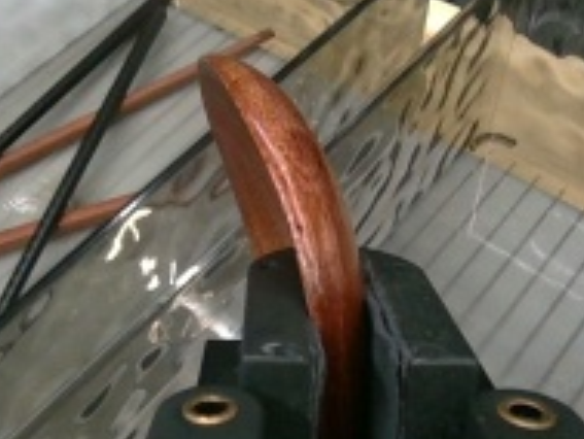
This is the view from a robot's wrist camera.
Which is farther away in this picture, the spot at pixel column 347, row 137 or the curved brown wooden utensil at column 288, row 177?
spot at pixel column 347, row 137

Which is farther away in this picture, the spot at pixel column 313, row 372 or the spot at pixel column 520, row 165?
spot at pixel column 520, row 165

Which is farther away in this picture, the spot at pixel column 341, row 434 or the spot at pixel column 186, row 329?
spot at pixel column 186, row 329

